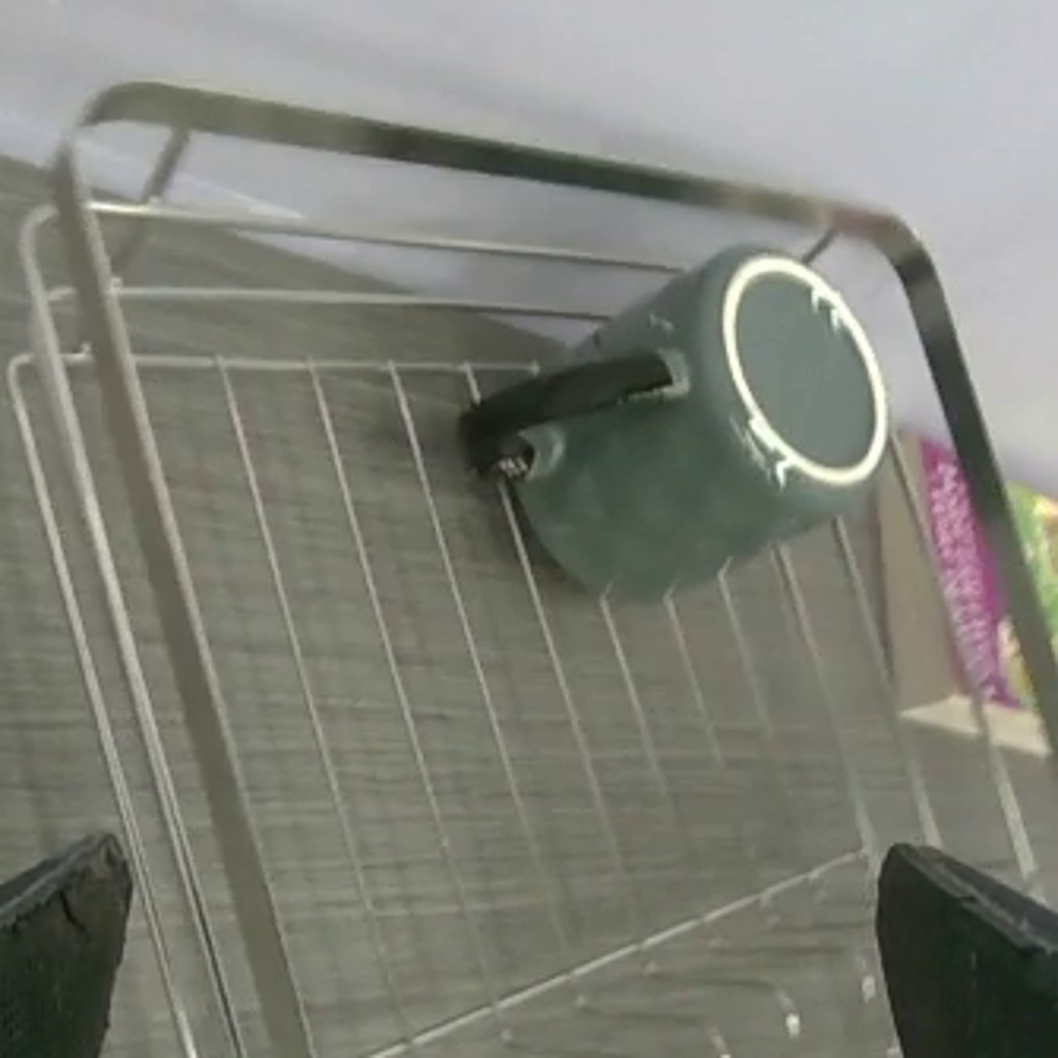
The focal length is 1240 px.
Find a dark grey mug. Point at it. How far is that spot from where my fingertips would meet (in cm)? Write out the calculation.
Where the fingertips would meet: at (515, 866), depth: about 14.9 cm
Dark grey mug: at (712, 424), depth: about 33.5 cm
Ahead = object depth - fingertip depth = 33.5 - 14.9 = 18.6 cm
Right of the fingertips: about 4.9 cm
Down from the fingertips: about -9.6 cm
Distance = sqrt(ahead^2 + right^2 + down^2) = sqrt(18.6^2 + 4.9^2 + (-9.6)^2) = 21.5 cm
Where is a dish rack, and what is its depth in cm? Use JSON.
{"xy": [510, 914], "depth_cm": 38.8}
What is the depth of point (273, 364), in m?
0.377
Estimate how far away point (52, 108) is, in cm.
33.5
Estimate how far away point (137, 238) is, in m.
0.342
